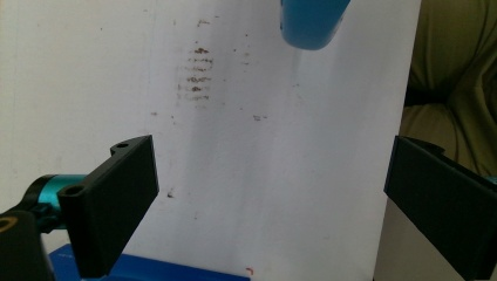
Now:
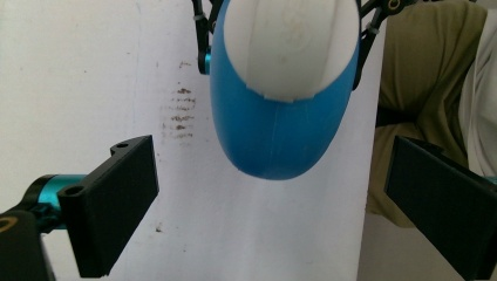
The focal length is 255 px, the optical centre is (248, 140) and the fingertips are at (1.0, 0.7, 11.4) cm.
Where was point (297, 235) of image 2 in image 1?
[315, 208]
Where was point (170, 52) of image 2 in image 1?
[189, 9]
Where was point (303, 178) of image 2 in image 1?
[323, 146]
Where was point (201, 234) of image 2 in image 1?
[213, 202]
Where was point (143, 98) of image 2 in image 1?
[159, 58]
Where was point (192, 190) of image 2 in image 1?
[206, 155]
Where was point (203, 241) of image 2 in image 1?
[215, 209]
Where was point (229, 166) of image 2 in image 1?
[245, 132]
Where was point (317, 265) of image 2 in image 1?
[334, 241]
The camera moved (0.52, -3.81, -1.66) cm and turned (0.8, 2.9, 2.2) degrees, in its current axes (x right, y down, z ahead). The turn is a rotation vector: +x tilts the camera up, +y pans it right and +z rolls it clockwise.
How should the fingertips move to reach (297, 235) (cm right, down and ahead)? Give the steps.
Match in image 1: (315, 208)
Lens distortion: small
Without the rotation = (315, 208) rotated by (-0.8, -2.9, -2.2) degrees = (304, 209)
Disparity in y = 209 - 235 = -26 px
Pixels from centre = 209 - 140 = 69 px
Depth = (focal length · move down - pixels from centre · move ahead) / disparity = (255 · (-3.81) - 69 · (-1.66)) / (-26) = (-971.55 - (-114.54)) / (-26) = -857.01 / (-26) = 33.0 cm
Right of the camera = (x - centre x) · depth / focal length = (297 - 248) · 33.0 / 255 = 6.3 cm
Down from the camera = (y - centre y) · depth / focal length = (235 - 140) · 33.0 / 255 = 12.3 cm
Offset = (right, down, depth) - fingertips = (6.3, 12.3, 33.0) - (1.0, 0.7, 11.4) = (5.3, 11.6, 21.6) cm
Between the fingers? no
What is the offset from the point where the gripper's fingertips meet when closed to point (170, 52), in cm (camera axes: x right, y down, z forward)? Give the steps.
Match in image 1: (189, 9)
Lens distortion: small
Without the rotation = (189, 9) rotated by (-0.8, -2.9, -2.2) degrees = (171, 14)
Disparity in y = 14 - 52 = -38 px
Pixels from centre = 14 - 140 = -126 px
Depth = (focal length · move down - pixels from centre · move ahead) / disparity = (255 · (-3.81) - (-126) · (-1.66)) / (-38) = (-971.55 - 209.16) / (-38) = -1180.71 / (-38) = 31.1 cm
Right of the camera ≈ -9.6 cm
Down from the camera ≈ -10.9 cm
Offset = (right, down, depth) - fingertips = (-9.6, -10.9, 31.1) - (1.0, 0.7, 11.4) = (-10.6, -11.6, 19.7) cm
Between the fingers? no
